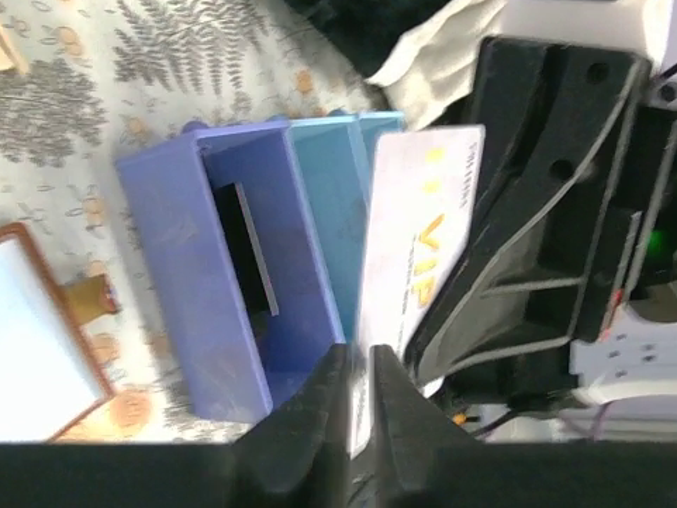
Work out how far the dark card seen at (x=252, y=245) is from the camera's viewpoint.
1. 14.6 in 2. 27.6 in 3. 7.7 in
1.
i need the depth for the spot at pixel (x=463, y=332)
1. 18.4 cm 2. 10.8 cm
1.
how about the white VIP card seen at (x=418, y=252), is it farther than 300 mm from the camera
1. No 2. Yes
1.
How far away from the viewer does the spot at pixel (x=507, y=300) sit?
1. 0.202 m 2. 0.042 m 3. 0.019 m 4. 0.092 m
1.
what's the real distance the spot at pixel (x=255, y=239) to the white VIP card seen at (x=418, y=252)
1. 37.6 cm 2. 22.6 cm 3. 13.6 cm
2.
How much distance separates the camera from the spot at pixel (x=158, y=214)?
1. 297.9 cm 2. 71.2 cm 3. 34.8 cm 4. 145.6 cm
3.
